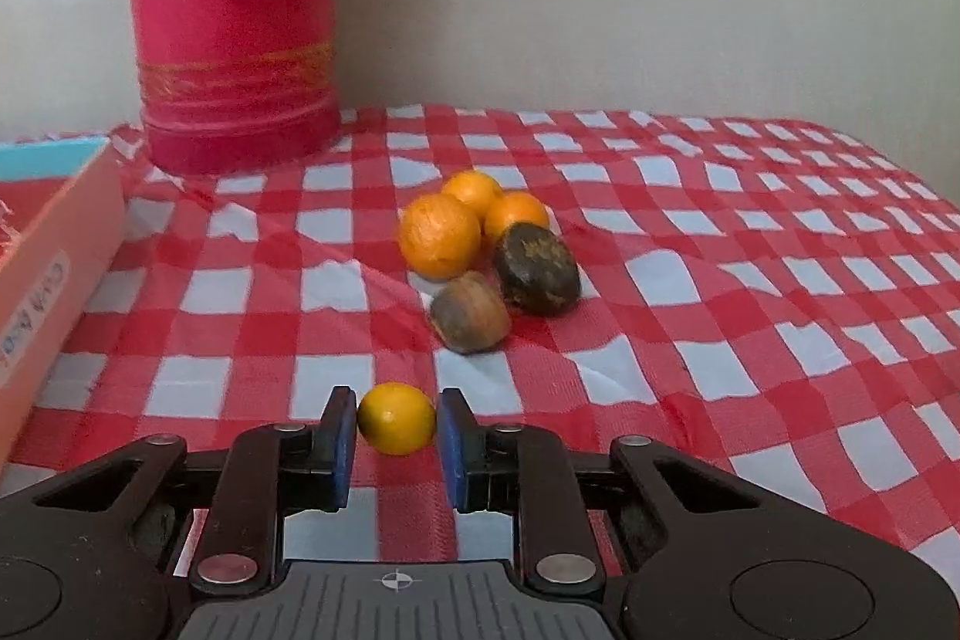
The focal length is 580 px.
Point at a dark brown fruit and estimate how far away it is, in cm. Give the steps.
Position in the image: (536, 268)
Edge pixels: (523, 222), (549, 315)
Size in the image = √((549 − 523)² + (315 − 222)²) = 97 px
Physical size ≈ 4.2 cm
Depth = focal length × physical size ÷ size in the image = 580 × 4.2 ÷ 97 = 25.1 cm
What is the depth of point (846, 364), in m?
0.195
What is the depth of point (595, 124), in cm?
45.3
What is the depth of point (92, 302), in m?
0.245
